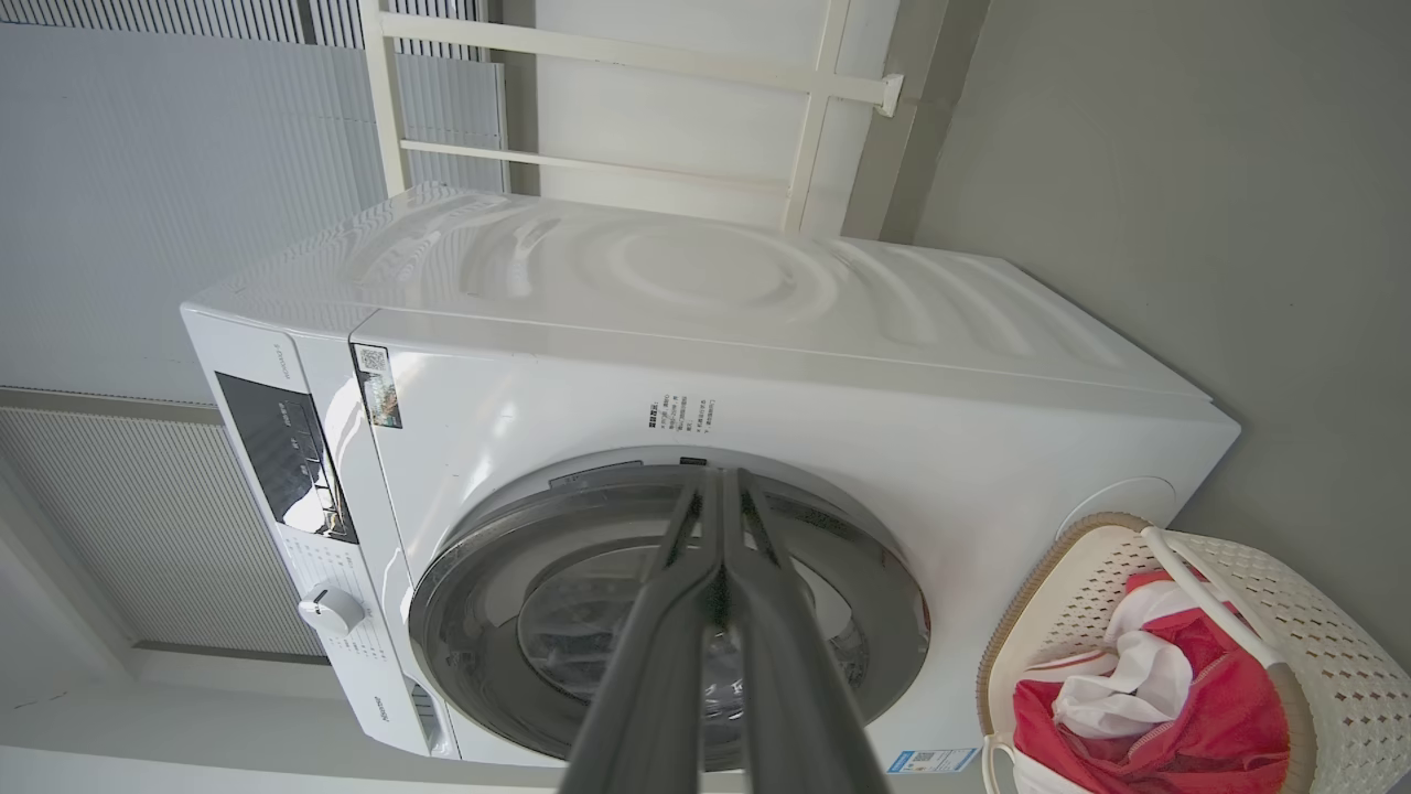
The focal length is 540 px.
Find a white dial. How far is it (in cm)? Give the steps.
Location: (331, 610)
Opposite edges: (310, 590), (350, 630)
Apparent size = sqrt((350 - 310)**2 + (630 - 590)**2) = 57 px
Physical size ~ 5.7 cm
Depth = focal length * physical size / apparent size = 540 * 5.7 / 57 = 54.0 cm
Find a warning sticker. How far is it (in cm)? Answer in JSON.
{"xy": [918, 762], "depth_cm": 71.0}
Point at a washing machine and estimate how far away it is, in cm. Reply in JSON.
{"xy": [497, 360], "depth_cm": 39.0}
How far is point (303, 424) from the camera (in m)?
0.433
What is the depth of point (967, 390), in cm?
41.8
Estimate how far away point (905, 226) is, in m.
1.061
